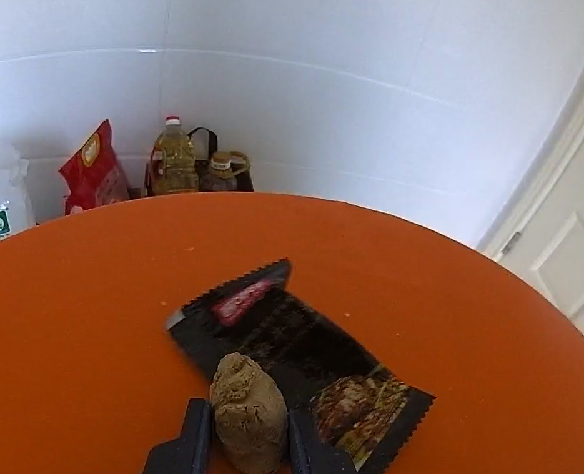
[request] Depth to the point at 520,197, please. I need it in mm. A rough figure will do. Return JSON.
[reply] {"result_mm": 925}
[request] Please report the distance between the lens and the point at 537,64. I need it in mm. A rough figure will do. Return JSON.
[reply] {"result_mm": 677}
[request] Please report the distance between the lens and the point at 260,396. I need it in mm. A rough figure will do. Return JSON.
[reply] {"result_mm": 101}
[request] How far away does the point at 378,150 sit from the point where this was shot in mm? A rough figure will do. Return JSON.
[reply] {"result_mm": 854}
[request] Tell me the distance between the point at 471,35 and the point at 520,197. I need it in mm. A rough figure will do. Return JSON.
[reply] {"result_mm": 467}
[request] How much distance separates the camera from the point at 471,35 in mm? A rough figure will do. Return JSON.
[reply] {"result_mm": 657}
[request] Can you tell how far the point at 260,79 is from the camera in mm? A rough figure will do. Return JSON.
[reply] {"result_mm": 737}
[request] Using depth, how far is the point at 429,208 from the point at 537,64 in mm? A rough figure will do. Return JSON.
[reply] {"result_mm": 469}
